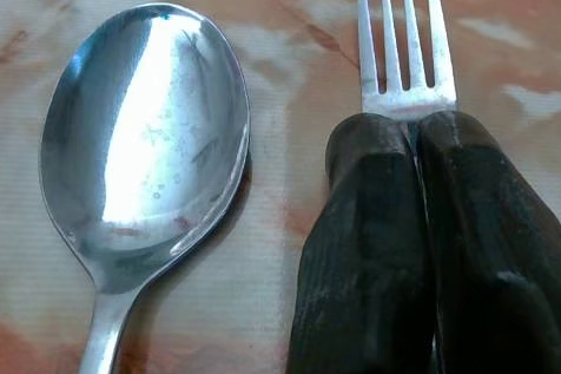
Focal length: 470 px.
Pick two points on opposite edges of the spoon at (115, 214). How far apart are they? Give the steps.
Real span ≈ 3.2 cm
Endpoints: (50, 214), (223, 214)
Span in the image = 223 − 50 = 173 px
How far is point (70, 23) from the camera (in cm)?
11.2
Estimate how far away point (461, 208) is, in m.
0.07
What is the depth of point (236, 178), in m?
0.10
